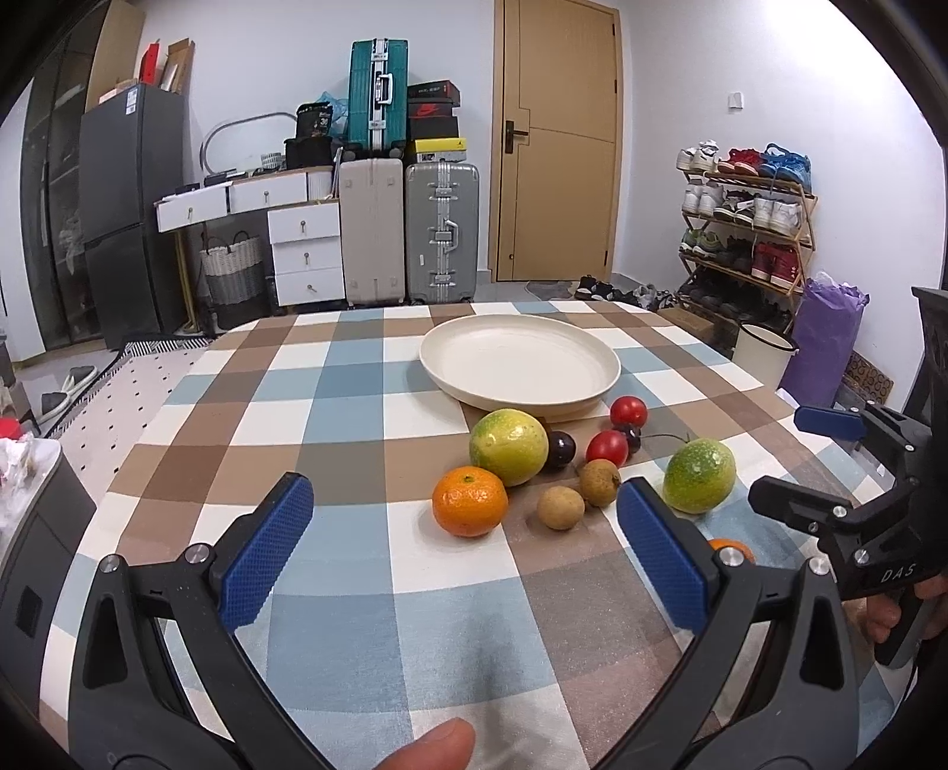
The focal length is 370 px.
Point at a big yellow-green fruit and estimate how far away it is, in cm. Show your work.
Pixel: (508, 439)
Opposite edges: (477, 423), (542, 466)
Span in pixels = √((542 − 477)² + (466 − 423)²) = 78 px
Physical span ≈ 6.0 cm
Depth = focal length × physical span ÷ span in pixels = 370 × 6.0 ÷ 78 = 28.5 cm
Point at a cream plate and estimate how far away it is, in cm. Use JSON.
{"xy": [544, 367], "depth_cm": 47.2}
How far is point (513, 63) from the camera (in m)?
2.03
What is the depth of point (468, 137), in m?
2.31
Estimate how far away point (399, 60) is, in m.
1.53
